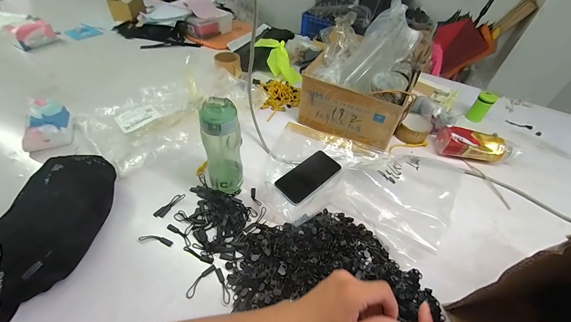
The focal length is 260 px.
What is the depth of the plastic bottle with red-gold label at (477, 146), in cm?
66.8
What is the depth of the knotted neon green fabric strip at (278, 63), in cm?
97.5
